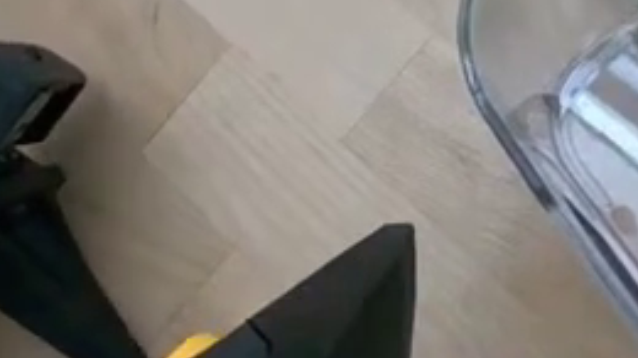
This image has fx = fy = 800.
### Guess how far pixel column 550, row 212 is from the lens. Report lengths in cm. Format: JSON
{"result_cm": 23.8}

### Would pixel column 182, row 234 be more than 10 cm from the camera in this shot? Format: JSON
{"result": true}

### Need to know the nearer one: pixel column 280, row 8 or pixel column 330, row 324. Format: JSON
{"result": "pixel column 330, row 324"}

### What's the range from the camera to pixel column 376, row 261 in cm? Format: JSON
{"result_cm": 9.2}

### Can you estimate how far pixel column 550, row 212 is from pixel column 121, row 136 in cm? Format: JSON
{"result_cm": 14.6}

### Say the depth of pixel column 121, row 136. Report lengths in cm. Format: JSON
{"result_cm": 28.8}

### Need depth of pixel column 555, row 293 from the camera. Report lengths in cm. Format: JSON
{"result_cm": 23.7}

